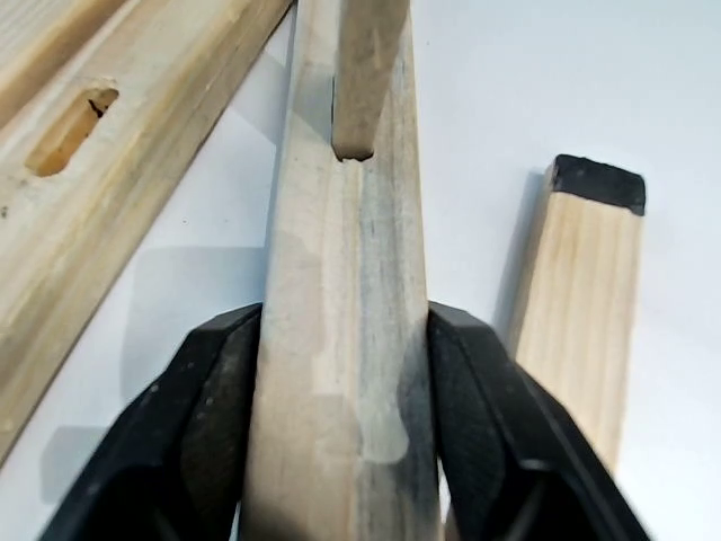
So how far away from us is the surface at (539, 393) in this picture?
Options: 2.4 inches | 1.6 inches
2.4 inches

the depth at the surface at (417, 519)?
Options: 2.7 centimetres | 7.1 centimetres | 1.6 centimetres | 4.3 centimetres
7.1 centimetres

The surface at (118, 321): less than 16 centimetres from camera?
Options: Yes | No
Yes

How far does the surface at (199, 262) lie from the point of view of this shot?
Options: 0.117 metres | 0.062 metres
0.117 metres

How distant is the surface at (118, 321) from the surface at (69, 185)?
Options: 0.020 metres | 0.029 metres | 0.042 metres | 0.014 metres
0.042 metres

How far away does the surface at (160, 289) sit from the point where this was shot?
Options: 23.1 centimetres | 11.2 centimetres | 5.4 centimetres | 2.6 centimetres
11.2 centimetres

